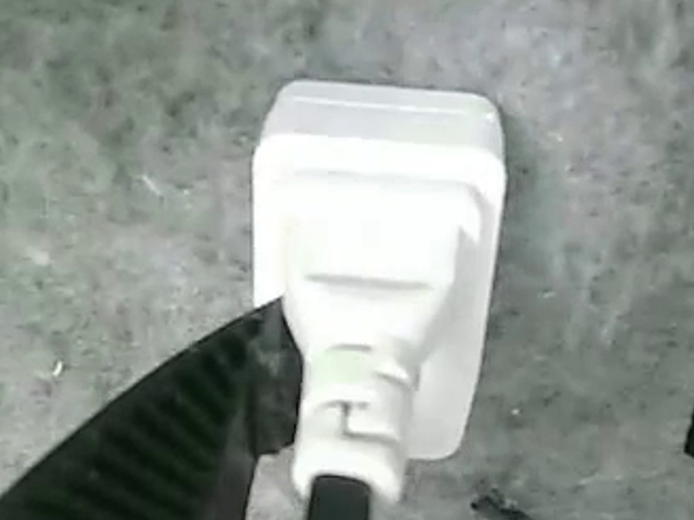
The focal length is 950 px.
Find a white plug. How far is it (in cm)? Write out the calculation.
Pixel: (377, 180)
Opposite edges: (357, 476), (386, 88)
Size in the image = √((386 − 357)² + (476 − 88)²) = 389 px
Physical size ≈ 4.7 cm
Distance from the camera = focal length × physical size / size in the image = 950 × 4.7 / 389 = 11.5 cm
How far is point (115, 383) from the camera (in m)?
0.147
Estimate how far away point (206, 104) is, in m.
0.125
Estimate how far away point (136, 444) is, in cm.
9.9
